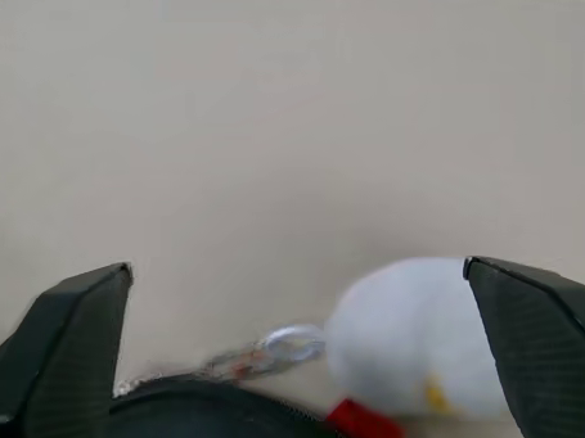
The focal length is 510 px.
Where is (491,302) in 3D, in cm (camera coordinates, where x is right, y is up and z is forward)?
(3.8, -1.6, 10.1)

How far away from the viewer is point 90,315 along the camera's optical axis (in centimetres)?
7.8

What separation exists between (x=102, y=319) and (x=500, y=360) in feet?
0.237

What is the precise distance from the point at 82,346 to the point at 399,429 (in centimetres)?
12.5

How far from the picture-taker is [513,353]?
9.2cm

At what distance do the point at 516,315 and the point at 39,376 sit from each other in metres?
0.077

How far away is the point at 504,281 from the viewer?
0.095 meters

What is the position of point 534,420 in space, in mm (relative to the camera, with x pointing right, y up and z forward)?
(39, -33, 84)

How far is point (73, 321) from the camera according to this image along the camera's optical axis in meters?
0.071

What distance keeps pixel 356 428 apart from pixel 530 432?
0.284 feet

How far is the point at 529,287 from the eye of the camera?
86 millimetres

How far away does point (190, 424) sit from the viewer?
0.545ft

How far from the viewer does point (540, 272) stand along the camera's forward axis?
0.092 m

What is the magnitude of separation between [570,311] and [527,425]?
0.075 ft

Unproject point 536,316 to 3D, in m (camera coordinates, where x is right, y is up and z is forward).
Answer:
(0.039, -0.016, 0.084)

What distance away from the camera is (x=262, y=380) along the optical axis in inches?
7.44

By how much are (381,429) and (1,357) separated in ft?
0.430

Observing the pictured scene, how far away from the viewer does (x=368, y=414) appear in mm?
166
